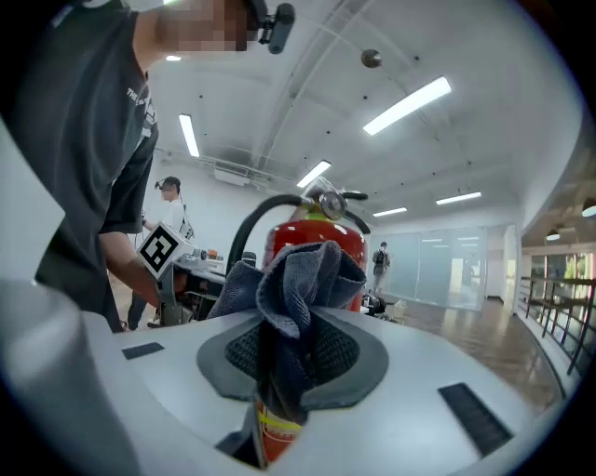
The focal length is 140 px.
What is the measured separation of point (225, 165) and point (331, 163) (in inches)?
116.12

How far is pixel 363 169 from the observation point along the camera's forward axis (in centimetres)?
366.2

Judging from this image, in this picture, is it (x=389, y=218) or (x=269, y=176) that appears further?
(x=389, y=218)

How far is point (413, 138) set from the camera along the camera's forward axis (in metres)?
2.132

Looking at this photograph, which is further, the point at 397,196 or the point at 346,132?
the point at 397,196

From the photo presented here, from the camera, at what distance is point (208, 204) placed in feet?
12.360

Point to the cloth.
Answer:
(301,289)

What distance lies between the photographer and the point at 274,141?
2832 mm

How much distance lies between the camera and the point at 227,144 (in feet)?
9.980

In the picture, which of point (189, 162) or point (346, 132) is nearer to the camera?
point (346, 132)

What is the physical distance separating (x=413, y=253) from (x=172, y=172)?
332.52 inches

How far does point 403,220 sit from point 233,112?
6.345m

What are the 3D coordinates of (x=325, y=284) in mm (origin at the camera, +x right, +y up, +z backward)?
(23, -36, -102)

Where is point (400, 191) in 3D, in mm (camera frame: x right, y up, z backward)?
(3689, 1567, -4138)

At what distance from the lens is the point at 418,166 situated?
2.894 m

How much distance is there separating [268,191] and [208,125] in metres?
2.365

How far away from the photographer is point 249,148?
316.5cm

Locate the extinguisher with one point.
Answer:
(316, 237)

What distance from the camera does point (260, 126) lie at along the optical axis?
248.8cm
